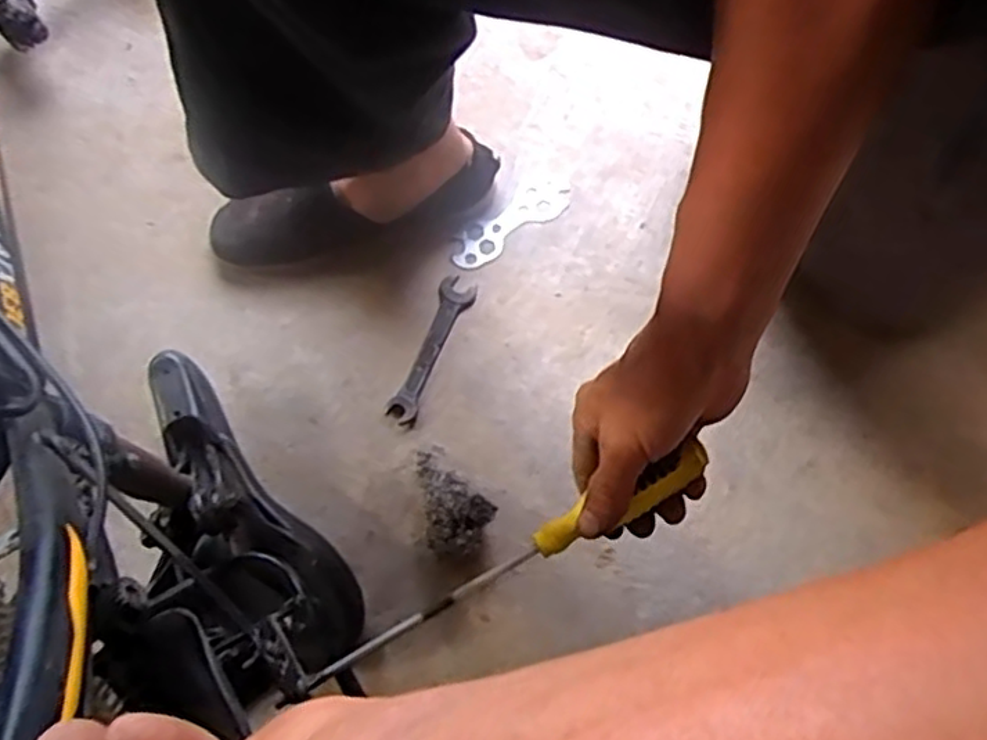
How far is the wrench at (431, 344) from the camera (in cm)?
67.3
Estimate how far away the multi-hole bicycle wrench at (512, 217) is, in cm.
72.4
